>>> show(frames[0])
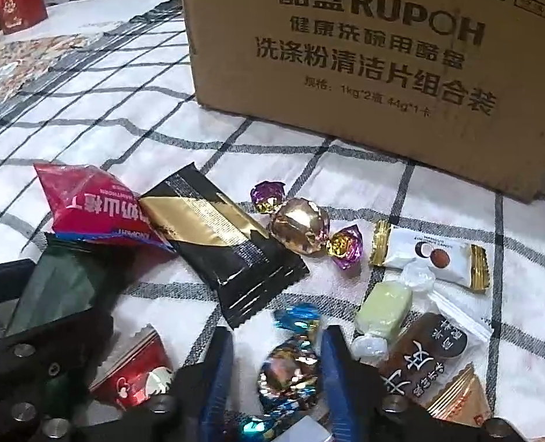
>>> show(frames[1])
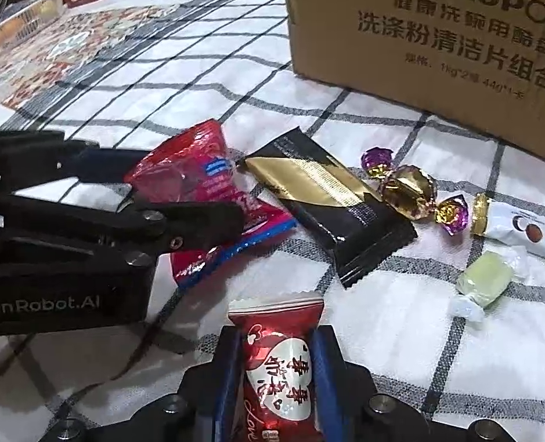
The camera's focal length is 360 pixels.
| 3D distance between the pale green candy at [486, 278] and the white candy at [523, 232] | 37 mm |
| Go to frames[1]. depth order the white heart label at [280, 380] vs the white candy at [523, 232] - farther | the white candy |
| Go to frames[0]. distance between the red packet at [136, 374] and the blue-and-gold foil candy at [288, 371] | 53 mm |
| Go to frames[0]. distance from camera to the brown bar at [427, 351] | 111 mm |
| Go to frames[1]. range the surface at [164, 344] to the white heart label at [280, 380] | 57 mm |
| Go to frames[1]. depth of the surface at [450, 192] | 165 mm |
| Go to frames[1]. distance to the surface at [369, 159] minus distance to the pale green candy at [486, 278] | 41 mm |
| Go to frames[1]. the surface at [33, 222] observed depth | 90 mm |
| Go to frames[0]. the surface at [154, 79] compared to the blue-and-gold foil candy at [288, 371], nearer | the blue-and-gold foil candy at [288, 371] |
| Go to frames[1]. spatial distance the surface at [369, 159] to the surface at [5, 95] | 500 mm |
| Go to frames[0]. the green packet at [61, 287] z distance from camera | 137 mm |
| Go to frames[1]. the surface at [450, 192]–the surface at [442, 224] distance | 31 mm |
